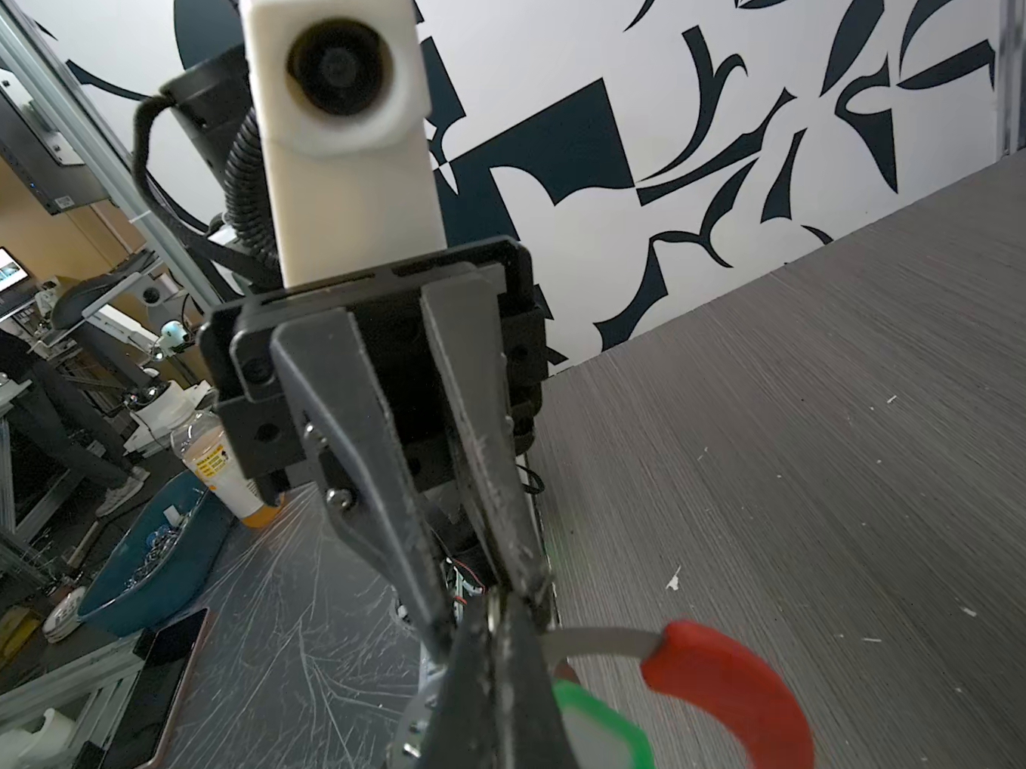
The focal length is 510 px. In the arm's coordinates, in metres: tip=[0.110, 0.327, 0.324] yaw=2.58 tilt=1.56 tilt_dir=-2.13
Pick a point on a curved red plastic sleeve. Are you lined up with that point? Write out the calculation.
Curved red plastic sleeve: at (701, 669)
Where the gripper would land, going straight down: (488, 620)
Offset right in the picture ~ 0.033 m
Offset up in the picture ~ 0.003 m
Picture right, in the arm's axes = (cos(yaw), sin(yaw)) = (cos(2.58), sin(2.58)) = (-0.846, 0.533)
Picture up, in the arm's axes = (-sin(yaw), cos(yaw)) = (-0.533, -0.846)
Move = offset right * picture right + offset up * picture up = 0.033 * (-0.846, 0.533) + 0.003 * (-0.533, -0.846) = (-0.030, 0.015) m
Goal = tip + move = (0.110, 0.327) + (-0.030, 0.015) = (0.080, 0.342) m
Distance to move = sqrt((-0.030)**2 + 0.015**2) = 0.034 m
Lined up (within 0.02 m)? 0.034 >= 0.02, so no
